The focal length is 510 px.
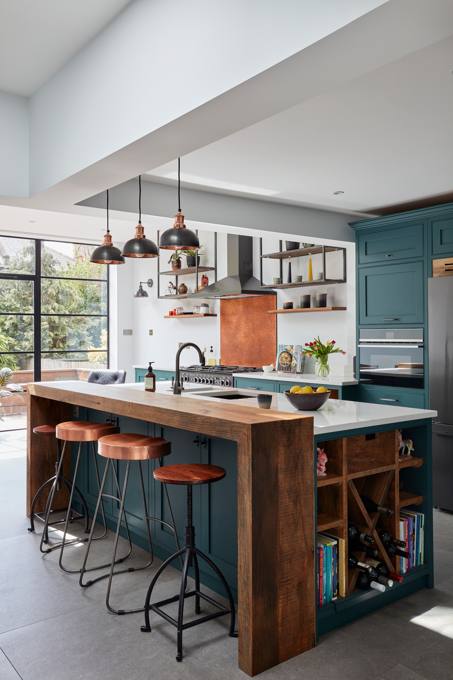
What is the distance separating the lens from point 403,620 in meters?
2.42

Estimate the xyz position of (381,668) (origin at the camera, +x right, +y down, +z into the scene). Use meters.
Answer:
(0.62, 1.31, 2.04)

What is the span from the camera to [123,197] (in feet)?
13.2

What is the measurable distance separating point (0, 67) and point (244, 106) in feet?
5.66

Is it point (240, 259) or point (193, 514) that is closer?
point (193, 514)

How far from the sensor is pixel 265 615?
2.05m

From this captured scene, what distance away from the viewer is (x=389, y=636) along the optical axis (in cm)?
227

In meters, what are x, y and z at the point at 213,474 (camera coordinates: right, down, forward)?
(-0.06, 0.61, 2.30)

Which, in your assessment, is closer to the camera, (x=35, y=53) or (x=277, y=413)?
(x=277, y=413)

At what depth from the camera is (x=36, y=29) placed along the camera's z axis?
2.54 m

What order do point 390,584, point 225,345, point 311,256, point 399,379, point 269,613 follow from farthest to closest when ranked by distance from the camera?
point 225,345 > point 311,256 > point 399,379 > point 390,584 > point 269,613

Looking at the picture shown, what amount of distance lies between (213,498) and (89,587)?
0.83 meters

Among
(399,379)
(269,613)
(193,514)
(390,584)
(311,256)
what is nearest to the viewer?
(269,613)

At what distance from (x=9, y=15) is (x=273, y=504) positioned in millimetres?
2531

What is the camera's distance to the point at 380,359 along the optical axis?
16.2 feet

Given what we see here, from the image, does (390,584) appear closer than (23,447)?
Yes

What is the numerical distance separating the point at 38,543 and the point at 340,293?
3.82 meters

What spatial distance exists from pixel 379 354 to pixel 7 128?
3.66 meters

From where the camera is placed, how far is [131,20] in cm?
241

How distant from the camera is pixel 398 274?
482 centimetres

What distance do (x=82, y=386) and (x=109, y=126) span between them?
1.87m

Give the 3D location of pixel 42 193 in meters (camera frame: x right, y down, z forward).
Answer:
(-1.22, -0.96, 3.37)

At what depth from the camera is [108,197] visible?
3863mm
